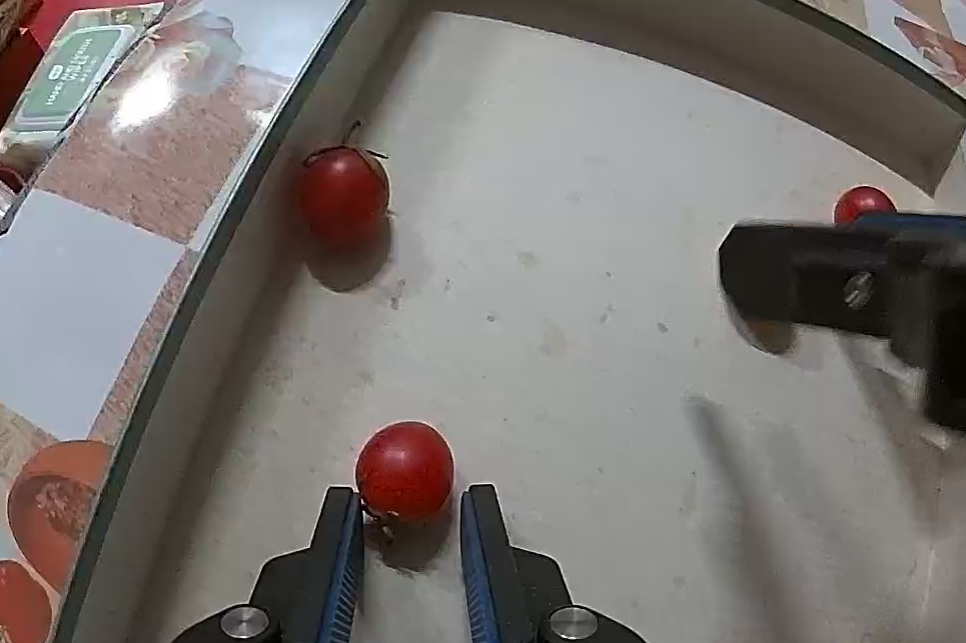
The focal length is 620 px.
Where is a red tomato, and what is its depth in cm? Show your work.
Pixel: (403, 468)
Endpoints: (404, 422), (404, 520)
Span in pixels = 520 - 422 = 98 px
Real span ≈ 1.9 cm
Depth = focal length * real span / span in pixels = 620 * 1.9 / 98 = 12.0 cm
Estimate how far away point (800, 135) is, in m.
0.170
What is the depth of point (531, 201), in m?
0.158
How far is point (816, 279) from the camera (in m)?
0.092
